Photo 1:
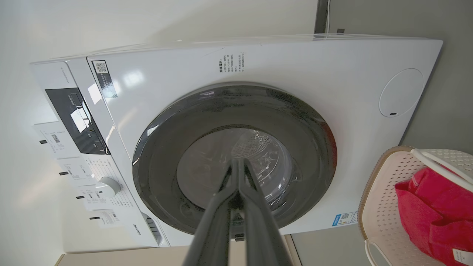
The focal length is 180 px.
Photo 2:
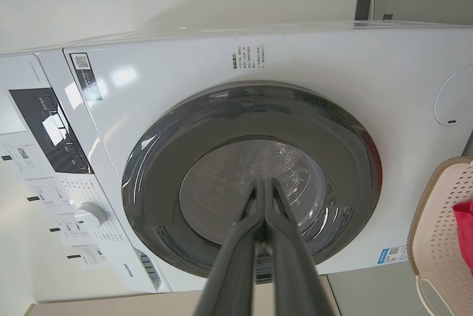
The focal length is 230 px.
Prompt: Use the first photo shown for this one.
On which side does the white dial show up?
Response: Left.

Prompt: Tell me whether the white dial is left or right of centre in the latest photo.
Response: Left.

